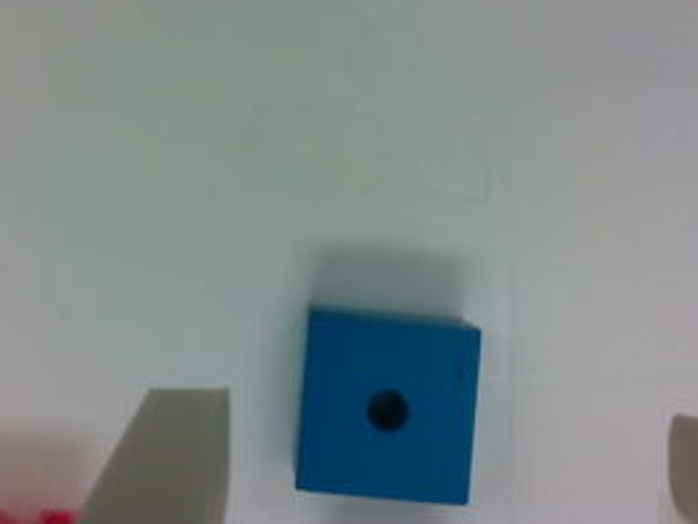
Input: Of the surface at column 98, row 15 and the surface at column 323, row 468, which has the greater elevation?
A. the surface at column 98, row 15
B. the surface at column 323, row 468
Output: B. the surface at column 323, row 468
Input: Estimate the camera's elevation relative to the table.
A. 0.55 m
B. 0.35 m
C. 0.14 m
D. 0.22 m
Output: B. 0.35 m
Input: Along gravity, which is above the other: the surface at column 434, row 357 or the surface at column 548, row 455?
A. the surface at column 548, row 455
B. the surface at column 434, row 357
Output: B. the surface at column 434, row 357
